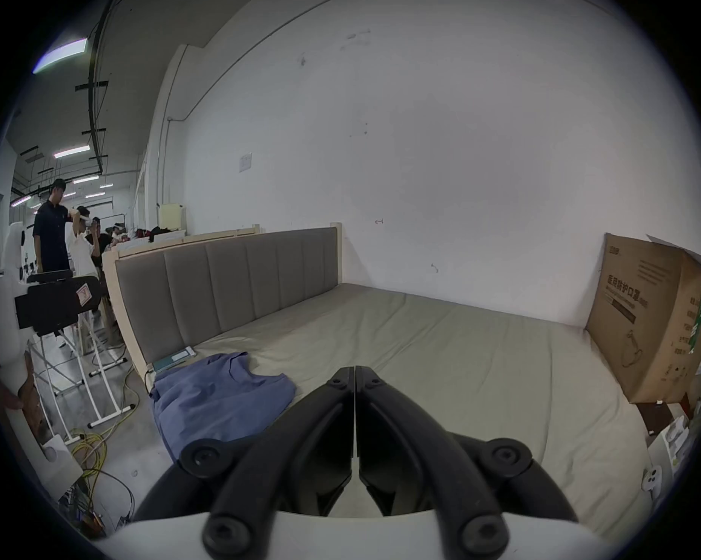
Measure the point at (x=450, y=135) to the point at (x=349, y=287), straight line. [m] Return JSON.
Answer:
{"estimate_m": 1.022}
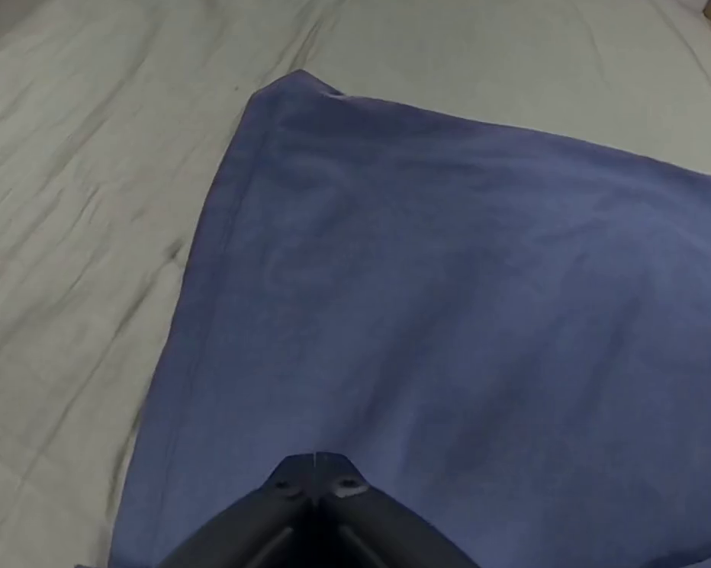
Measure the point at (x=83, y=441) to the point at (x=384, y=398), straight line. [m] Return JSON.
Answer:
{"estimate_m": 0.129}
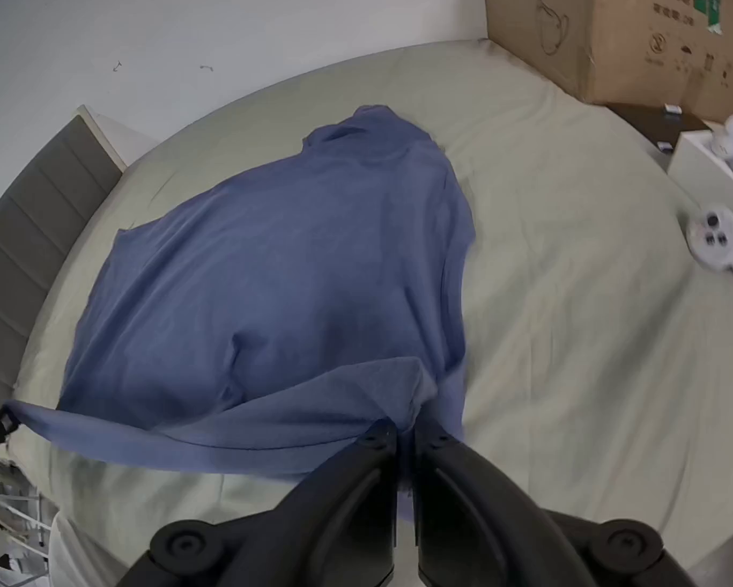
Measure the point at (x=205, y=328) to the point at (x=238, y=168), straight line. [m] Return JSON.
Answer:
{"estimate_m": 0.331}
